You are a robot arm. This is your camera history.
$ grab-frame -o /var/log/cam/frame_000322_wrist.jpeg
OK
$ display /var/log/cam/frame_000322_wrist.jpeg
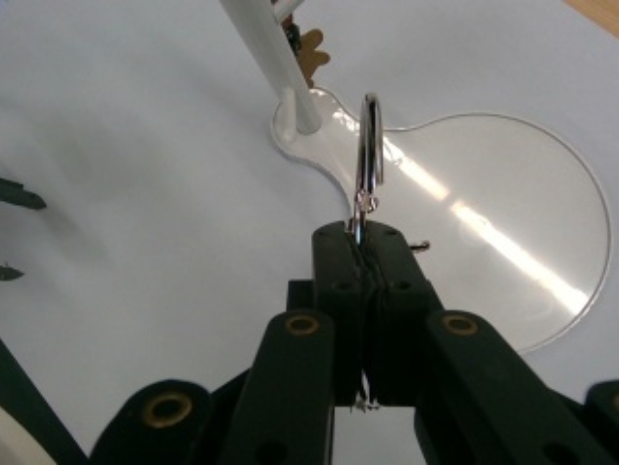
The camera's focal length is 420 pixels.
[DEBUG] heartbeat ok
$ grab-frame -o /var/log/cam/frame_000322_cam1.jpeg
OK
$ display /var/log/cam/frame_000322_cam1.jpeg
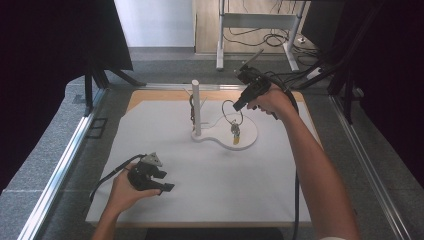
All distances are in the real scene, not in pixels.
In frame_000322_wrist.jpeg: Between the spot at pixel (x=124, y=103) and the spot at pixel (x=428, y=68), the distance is 25.6 cm.
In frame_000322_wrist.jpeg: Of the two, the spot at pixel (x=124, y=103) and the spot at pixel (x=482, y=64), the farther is the spot at pixel (x=124, y=103).
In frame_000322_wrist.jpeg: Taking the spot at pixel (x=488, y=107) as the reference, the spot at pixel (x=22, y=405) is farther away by 12.1 cm.
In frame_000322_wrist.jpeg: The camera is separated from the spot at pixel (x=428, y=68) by 31.7 cm.
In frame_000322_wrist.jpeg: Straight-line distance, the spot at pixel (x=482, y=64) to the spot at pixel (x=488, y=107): 3.3 cm.
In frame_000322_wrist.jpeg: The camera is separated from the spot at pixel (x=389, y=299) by 8.1 cm.
